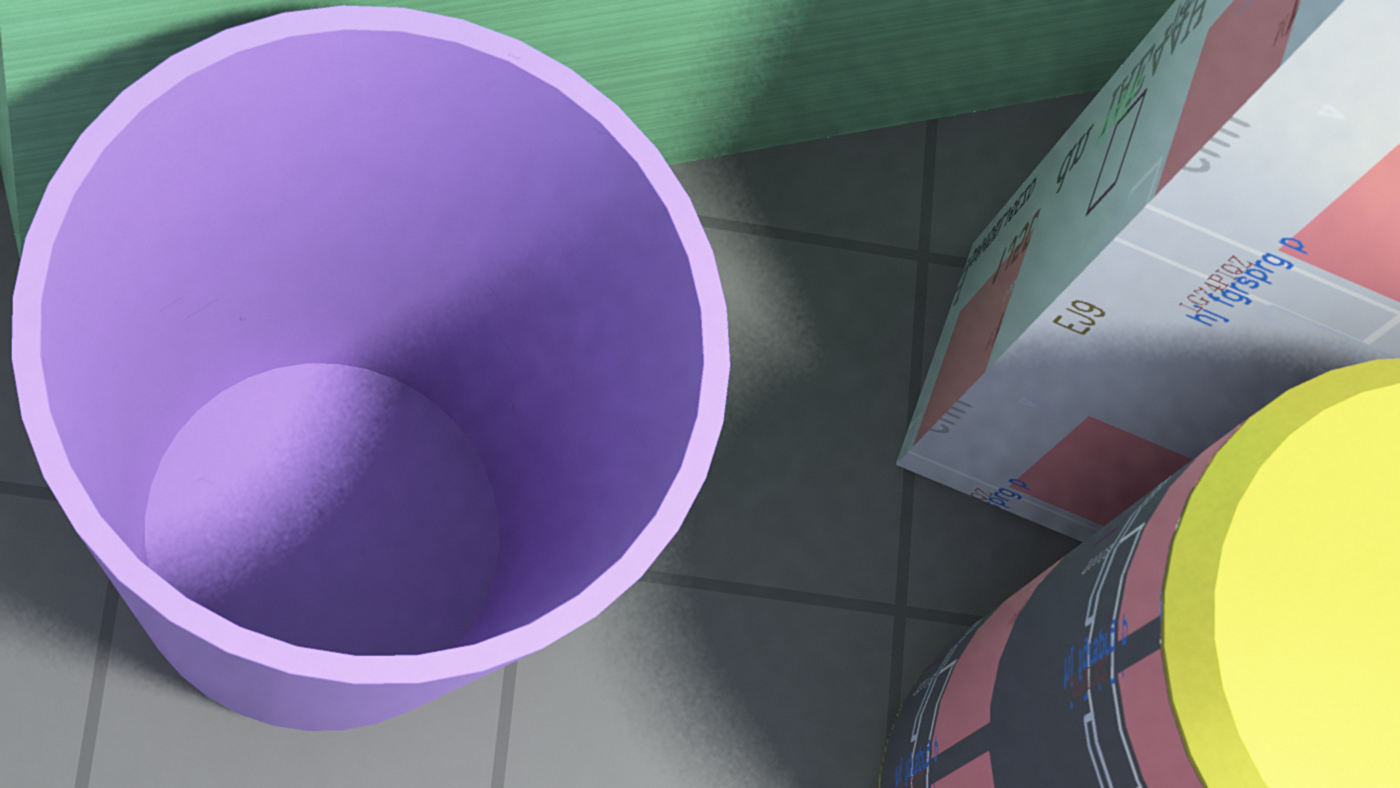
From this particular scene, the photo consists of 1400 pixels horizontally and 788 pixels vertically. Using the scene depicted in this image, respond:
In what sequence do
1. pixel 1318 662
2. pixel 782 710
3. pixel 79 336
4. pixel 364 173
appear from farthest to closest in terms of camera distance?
pixel 782 710, pixel 364 173, pixel 79 336, pixel 1318 662

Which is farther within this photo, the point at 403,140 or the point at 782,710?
the point at 782,710

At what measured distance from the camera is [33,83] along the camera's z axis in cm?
32.9

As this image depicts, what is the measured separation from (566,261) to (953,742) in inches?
3.18

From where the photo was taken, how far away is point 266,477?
15.17 inches

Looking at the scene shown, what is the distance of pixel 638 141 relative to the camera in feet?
1.038

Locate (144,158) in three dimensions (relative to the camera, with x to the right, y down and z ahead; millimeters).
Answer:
(-64, -27, 315)

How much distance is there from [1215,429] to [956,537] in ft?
0.199

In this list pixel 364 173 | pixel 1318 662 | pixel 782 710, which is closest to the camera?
pixel 1318 662

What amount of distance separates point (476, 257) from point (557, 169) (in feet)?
0.101

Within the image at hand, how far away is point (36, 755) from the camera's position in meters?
0.371

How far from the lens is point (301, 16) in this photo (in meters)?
0.313

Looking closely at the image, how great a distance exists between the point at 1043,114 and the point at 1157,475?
0.258 feet

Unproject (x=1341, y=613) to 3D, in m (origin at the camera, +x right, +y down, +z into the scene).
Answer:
(0.067, 0.023, 0.283)

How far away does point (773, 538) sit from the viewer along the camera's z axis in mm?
402

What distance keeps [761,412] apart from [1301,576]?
0.137 metres

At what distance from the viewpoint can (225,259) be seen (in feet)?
1.157

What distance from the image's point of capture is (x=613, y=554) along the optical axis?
1.015 ft

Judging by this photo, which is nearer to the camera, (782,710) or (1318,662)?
(1318,662)

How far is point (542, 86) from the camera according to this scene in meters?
0.317

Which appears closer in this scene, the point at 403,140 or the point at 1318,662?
the point at 1318,662

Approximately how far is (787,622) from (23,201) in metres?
0.124

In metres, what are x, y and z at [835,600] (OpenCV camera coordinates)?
(0.020, 0.031, 0.401)
